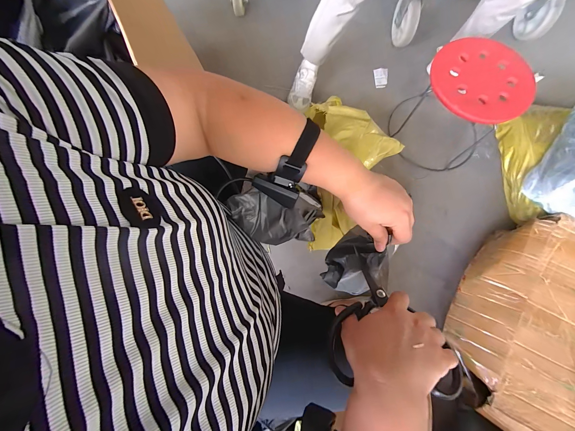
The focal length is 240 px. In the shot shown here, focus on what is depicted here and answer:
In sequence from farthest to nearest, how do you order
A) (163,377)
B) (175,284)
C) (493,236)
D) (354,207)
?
(493,236) > (354,207) > (175,284) > (163,377)

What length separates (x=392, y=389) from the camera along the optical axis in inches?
8.57

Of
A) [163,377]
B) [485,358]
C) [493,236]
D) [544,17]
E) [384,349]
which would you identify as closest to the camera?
[163,377]

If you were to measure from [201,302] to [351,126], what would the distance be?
705 millimetres

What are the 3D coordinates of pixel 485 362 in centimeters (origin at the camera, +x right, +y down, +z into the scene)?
(54.5, 40.5, 67.4)

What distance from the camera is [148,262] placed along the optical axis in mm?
204

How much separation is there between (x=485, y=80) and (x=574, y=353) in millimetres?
811

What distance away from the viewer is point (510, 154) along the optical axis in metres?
0.894

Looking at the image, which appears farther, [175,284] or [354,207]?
[354,207]

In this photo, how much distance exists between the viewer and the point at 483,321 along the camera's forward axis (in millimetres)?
715

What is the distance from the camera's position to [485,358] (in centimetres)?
67.6

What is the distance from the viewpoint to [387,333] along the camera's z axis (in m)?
0.261

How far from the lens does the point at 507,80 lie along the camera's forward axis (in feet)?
2.522

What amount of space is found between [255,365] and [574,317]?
938 mm

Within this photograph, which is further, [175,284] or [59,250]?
[175,284]

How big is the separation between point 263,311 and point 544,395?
836 mm

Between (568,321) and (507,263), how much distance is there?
0.652ft

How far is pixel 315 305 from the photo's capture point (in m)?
0.525

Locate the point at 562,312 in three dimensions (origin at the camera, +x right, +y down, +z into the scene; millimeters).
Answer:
(763, 270, 679)

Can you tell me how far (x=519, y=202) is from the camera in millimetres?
842

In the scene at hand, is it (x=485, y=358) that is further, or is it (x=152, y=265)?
(x=485, y=358)

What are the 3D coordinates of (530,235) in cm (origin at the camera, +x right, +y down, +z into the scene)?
(72.2, 6.1, 72.8)

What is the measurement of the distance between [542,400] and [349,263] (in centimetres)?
70.5
